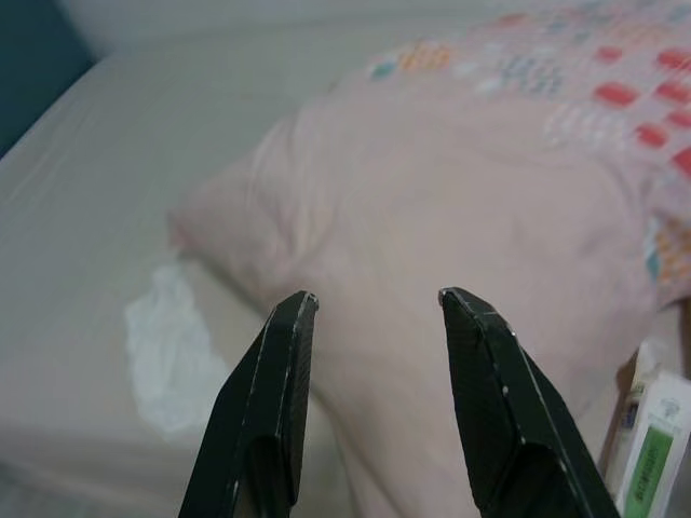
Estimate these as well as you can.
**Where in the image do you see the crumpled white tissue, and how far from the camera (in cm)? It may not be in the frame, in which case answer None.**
x=163, y=345, 45 cm

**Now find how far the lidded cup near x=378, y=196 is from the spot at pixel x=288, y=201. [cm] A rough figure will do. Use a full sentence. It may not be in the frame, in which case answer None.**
None

